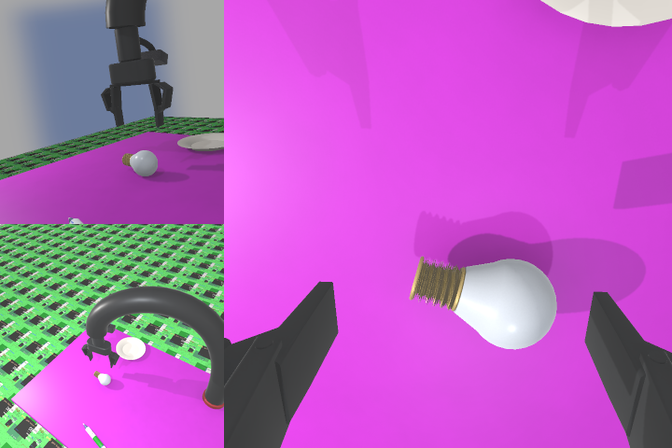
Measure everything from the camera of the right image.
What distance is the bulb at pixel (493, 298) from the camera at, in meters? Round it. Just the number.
0.19
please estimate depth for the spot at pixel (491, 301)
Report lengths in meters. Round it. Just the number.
0.19
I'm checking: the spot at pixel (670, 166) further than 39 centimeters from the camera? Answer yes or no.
No.
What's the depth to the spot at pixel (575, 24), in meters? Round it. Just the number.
0.18
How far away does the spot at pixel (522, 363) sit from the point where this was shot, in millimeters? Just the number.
257
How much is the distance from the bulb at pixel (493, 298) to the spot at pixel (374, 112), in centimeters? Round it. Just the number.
12
